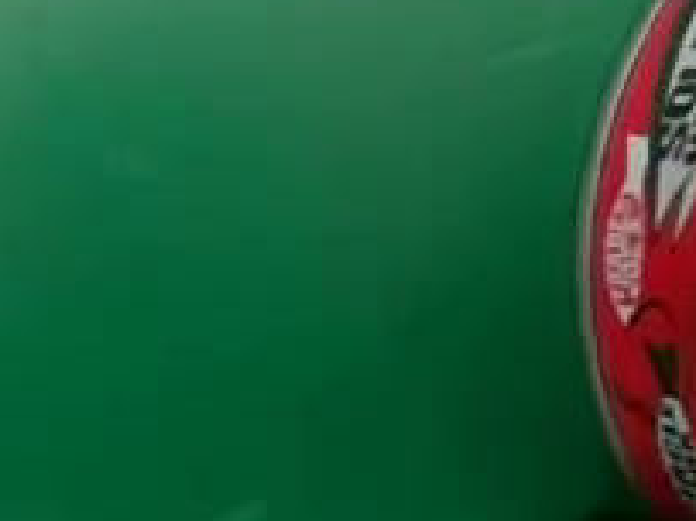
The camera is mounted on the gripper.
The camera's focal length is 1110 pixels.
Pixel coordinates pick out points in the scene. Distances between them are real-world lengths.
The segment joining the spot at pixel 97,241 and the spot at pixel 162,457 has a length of 0.019 m.
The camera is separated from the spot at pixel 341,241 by 0.097 m.
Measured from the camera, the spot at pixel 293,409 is 0.098 m away.
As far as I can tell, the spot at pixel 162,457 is 0.096 m from the camera.
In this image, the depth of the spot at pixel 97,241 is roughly 0.093 m.
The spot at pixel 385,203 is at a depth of 0.098 m.
